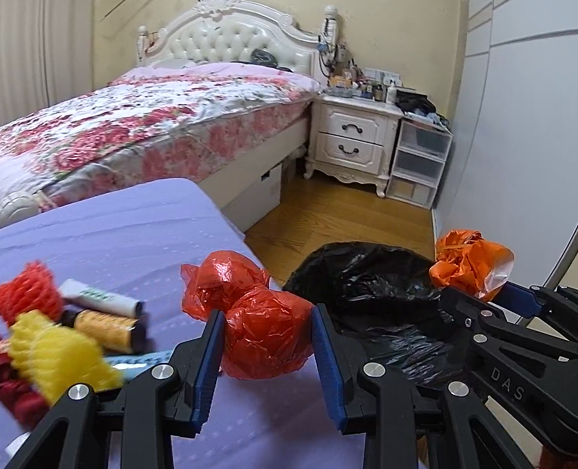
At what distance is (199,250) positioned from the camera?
0.255 metres

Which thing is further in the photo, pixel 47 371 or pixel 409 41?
pixel 409 41

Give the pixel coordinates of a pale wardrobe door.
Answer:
[536,118]

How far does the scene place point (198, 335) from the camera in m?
0.183

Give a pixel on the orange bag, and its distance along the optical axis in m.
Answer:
[470,261], 0.168 m

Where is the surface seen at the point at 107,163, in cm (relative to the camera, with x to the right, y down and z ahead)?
(-39.0, -16.0, 52.2)

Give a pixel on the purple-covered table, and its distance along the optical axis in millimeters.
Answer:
(99, 254), 239 millimeters

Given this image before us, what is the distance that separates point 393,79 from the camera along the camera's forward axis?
170.4 centimetres

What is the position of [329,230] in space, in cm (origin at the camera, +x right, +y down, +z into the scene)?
(20.3, -2.1, 143.2)

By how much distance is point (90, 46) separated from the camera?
6.506 ft

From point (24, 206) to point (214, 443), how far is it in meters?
0.463

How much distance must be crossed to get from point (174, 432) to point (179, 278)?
0.179 meters

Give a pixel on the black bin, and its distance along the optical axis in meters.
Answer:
[367,287], 0.389 meters

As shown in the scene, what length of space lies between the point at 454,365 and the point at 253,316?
33.8 cm

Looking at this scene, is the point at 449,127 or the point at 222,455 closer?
the point at 222,455

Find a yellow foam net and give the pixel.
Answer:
(61,357)

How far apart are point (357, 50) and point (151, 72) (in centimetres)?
156.7

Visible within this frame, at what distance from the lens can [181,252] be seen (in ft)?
0.822

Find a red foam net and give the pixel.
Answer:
(26, 294)

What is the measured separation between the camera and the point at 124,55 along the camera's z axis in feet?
7.433

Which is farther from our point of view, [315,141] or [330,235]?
[315,141]

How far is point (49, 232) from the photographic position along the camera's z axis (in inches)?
10.23

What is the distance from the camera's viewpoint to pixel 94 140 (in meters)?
0.529
